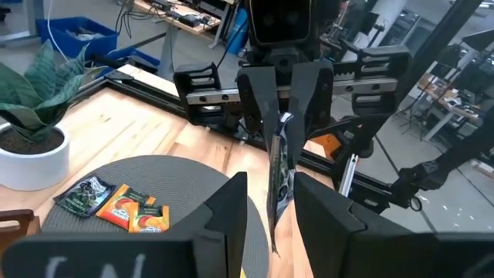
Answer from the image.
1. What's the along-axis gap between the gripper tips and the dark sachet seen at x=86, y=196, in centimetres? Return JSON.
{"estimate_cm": 26.3}
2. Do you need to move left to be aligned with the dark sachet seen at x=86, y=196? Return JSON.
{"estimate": true}
